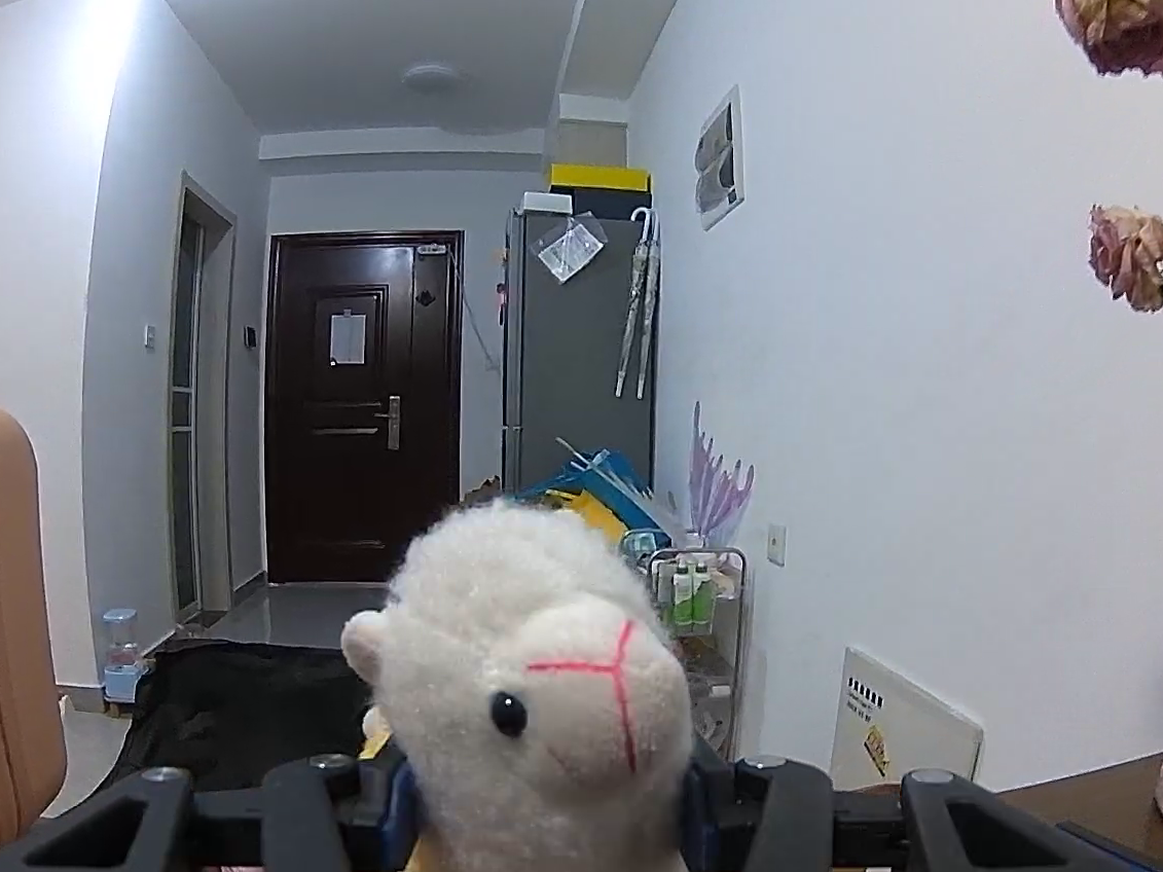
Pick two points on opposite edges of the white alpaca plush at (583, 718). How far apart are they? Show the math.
Real size ≈ 4.5 cm
Edges: (388, 725), (689, 715)
Apparent size = √((689 - 388)² + (725 - 715)²) = 301 px
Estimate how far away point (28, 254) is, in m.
2.049
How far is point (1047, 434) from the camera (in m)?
0.796
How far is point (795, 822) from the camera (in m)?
0.085
